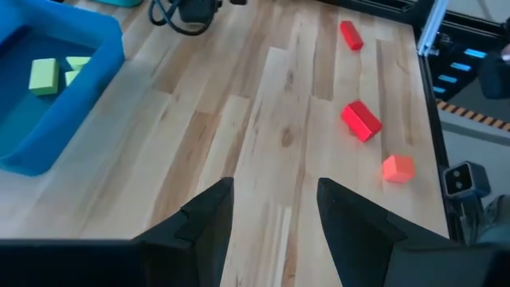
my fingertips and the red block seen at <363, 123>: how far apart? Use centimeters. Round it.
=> Measured at the fingertips, my distance to the red block seen at <363, 123> is 34 centimeters.
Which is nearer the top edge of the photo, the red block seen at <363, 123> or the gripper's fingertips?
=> The red block seen at <363, 123> is closer to the top edge than the gripper's fingertips.
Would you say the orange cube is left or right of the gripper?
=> To line up with the orange cube, the gripper must shift right.
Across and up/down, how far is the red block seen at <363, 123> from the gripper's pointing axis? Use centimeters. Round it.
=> Aligning the claw with the red block seen at <363, 123> in the gripper frame takes 16 centimeters to the right and 5 centimeters down.
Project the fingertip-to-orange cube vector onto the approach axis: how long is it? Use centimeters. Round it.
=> Looking down the gripper's axis, the fingertips are behind the orange cube by 25 centimeters.
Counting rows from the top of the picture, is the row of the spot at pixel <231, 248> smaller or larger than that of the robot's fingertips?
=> The row number is larger for the spot at pixel <231, 248>.
